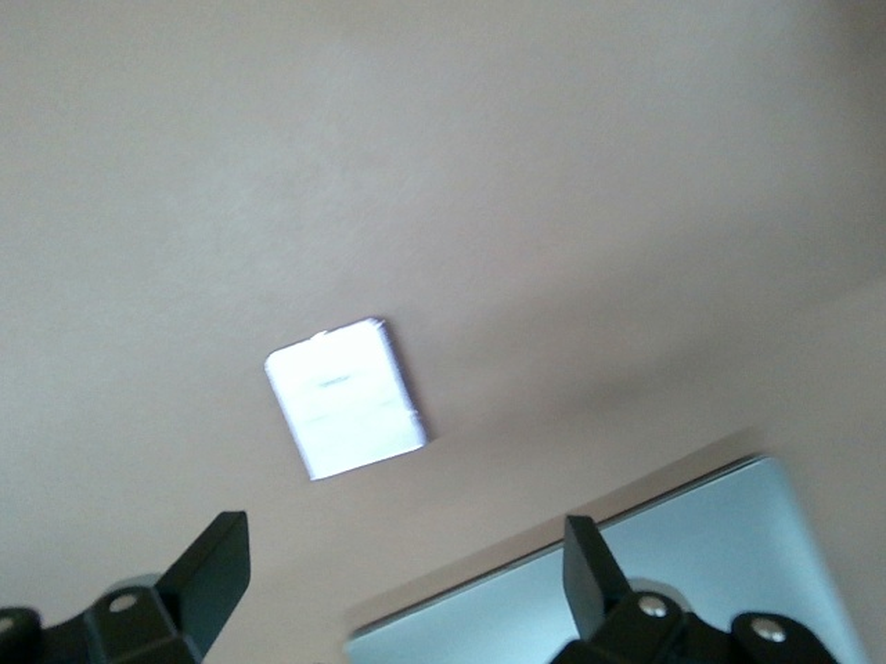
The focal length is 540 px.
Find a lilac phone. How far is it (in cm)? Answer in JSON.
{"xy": [342, 399], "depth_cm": 33.4}
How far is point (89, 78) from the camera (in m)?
0.319
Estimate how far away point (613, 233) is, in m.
0.319
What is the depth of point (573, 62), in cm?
30.6
